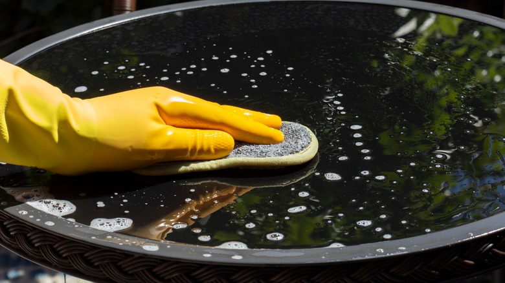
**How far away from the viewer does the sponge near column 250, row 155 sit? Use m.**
Approx. 0.717 metres.

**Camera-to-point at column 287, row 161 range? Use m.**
Approx. 0.710 metres.

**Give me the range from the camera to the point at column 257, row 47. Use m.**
Approx. 0.958 metres.

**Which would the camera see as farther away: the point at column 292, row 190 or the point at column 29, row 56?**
The point at column 29, row 56.

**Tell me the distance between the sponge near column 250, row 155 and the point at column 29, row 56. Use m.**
Approx. 0.320 metres.

